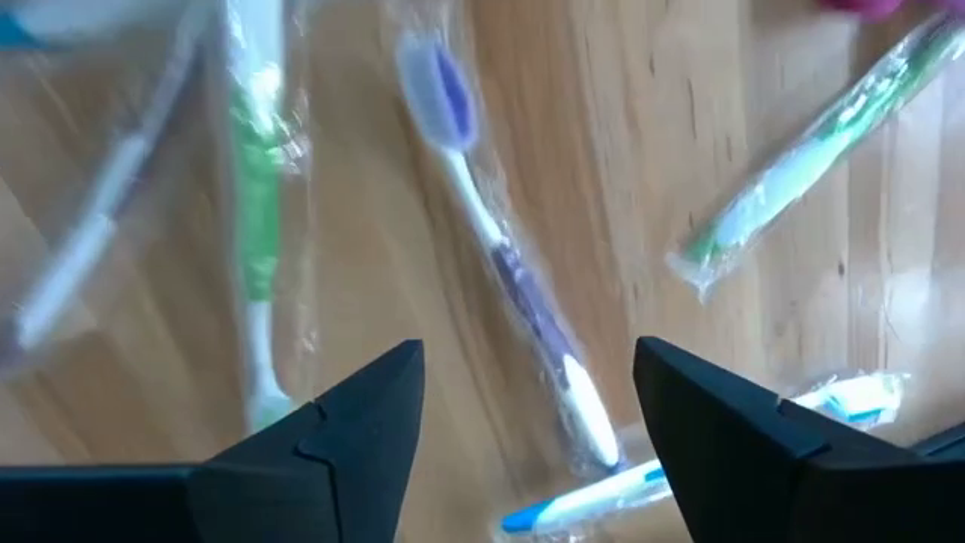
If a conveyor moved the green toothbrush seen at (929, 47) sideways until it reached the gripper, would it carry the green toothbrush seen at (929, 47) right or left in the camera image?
Left.

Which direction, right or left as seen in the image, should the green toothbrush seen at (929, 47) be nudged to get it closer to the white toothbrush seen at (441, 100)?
Left.

